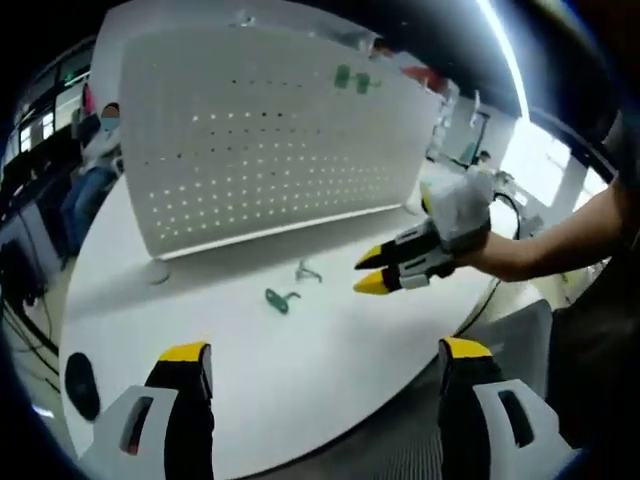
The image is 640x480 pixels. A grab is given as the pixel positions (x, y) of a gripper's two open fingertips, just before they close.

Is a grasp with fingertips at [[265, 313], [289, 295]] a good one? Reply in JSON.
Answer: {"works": true}

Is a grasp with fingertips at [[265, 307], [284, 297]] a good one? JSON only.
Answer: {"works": true}

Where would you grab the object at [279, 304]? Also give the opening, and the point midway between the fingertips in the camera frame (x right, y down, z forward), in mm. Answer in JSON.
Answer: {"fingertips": [[265, 318], [284, 289]], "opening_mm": 57, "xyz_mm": [-67, 83, 288]}

